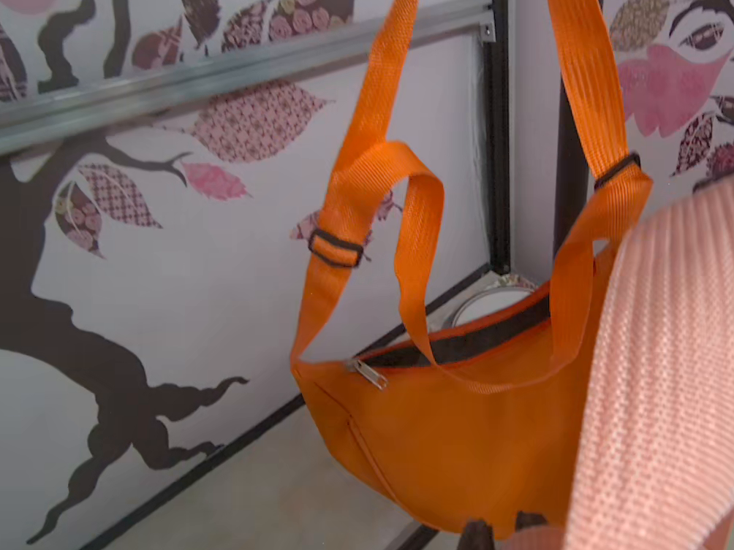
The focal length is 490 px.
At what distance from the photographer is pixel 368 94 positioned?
250 millimetres

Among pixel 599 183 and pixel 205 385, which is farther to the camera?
pixel 205 385

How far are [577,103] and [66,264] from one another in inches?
20.25

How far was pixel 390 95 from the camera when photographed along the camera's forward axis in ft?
0.82

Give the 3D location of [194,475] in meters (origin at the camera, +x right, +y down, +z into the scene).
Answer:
(-0.207, 0.241, 0.706)

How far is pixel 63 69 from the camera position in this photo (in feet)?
1.66

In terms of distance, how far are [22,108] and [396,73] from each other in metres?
0.36

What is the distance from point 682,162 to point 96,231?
695 mm

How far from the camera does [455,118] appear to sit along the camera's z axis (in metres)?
0.80

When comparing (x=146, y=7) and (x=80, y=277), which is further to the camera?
(x=80, y=277)

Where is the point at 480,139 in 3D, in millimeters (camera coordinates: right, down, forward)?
(206, -226, 850)

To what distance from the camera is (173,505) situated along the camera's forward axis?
0.66 meters

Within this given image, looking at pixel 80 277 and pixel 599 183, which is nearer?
pixel 599 183

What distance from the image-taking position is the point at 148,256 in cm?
61.1

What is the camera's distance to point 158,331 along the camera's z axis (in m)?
0.65

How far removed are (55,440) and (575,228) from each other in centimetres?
59.3

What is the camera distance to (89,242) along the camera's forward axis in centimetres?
57.1

